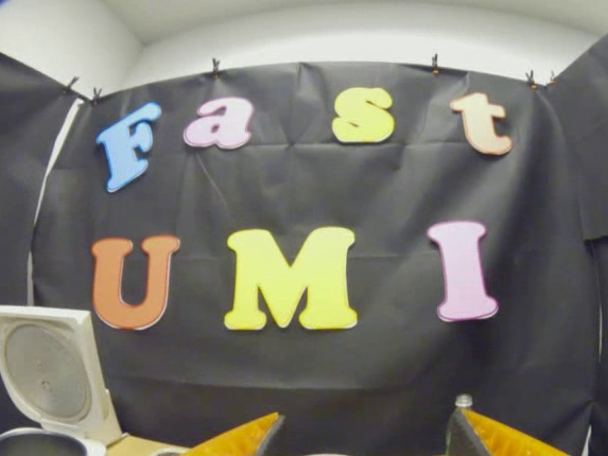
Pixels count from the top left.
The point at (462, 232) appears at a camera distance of 839 mm.
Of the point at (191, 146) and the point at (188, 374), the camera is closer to the point at (188, 374).
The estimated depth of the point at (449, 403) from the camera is 710 mm.
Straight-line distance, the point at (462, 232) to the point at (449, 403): 523 mm.
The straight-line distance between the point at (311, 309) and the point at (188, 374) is 395 mm.
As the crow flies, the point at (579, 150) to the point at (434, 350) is 862 mm.
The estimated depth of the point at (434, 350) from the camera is 745 mm.
